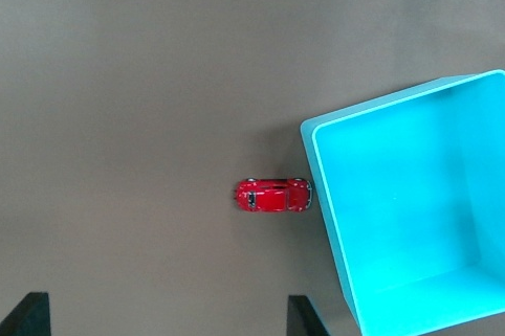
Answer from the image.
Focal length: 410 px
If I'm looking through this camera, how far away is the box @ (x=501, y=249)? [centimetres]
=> 57
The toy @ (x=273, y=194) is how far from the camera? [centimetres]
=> 57
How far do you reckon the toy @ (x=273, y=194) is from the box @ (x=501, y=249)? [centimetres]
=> 34
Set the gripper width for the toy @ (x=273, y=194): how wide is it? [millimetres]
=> 46
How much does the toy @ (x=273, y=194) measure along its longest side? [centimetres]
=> 11
